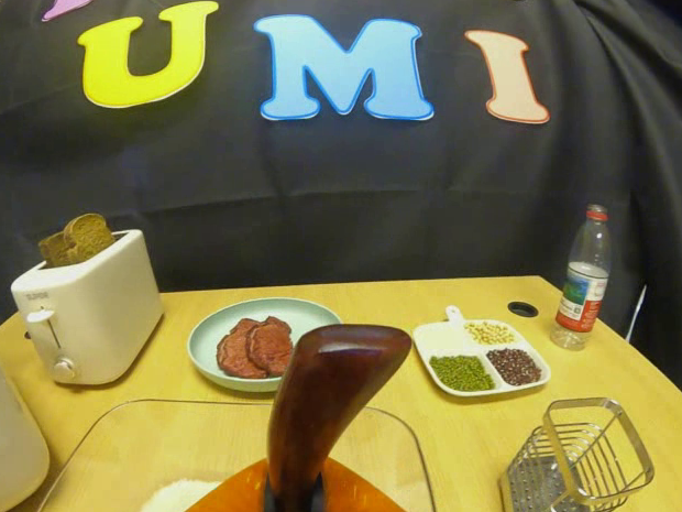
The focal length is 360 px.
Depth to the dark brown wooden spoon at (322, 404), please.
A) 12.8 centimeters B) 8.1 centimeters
B) 8.1 centimeters
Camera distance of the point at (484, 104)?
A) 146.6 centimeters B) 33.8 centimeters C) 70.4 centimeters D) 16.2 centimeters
C) 70.4 centimeters
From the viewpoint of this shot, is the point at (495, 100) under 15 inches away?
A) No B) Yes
A) No
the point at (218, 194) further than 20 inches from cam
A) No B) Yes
B) Yes
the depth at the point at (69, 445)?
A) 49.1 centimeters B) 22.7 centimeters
B) 22.7 centimeters
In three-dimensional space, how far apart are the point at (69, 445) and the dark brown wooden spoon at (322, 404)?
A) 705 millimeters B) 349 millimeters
B) 349 millimeters
